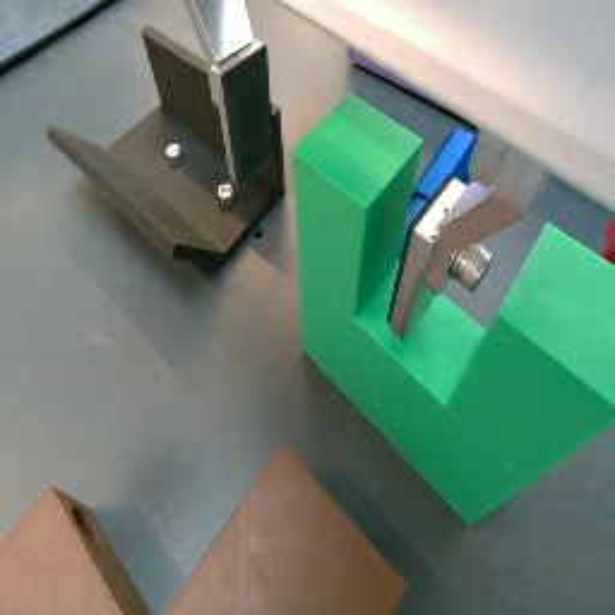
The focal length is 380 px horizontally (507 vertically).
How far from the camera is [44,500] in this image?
0.472 feet

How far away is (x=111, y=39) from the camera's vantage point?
34.1 cm

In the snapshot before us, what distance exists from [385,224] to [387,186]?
0.050 ft

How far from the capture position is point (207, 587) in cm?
13.1

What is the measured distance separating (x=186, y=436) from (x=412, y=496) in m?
0.109

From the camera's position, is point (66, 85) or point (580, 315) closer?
point (580, 315)

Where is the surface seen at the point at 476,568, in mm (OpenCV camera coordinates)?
(74, 82, 156)

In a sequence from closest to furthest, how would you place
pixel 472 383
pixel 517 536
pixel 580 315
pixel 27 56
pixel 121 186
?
pixel 580 315
pixel 472 383
pixel 517 536
pixel 121 186
pixel 27 56

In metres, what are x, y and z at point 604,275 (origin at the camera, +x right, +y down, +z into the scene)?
(0.077, -0.006, 0.095)

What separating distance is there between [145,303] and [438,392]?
165 mm

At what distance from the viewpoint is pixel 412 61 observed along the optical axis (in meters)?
0.073

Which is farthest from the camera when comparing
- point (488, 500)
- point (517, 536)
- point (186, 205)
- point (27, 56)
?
point (27, 56)

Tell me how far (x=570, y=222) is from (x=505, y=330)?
0.614ft

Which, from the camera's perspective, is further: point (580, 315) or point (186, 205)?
point (186, 205)

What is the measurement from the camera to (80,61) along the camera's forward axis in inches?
12.94

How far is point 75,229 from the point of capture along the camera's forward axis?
0.244 m

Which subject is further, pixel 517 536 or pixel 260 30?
pixel 260 30

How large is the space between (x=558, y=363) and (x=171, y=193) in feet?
0.737

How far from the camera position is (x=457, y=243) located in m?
0.102

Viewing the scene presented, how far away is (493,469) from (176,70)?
0.815 feet

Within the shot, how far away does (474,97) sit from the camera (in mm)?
67

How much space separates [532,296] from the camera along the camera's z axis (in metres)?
0.093

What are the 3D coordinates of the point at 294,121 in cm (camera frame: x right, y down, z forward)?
(-0.5, -10.5, 28.2)
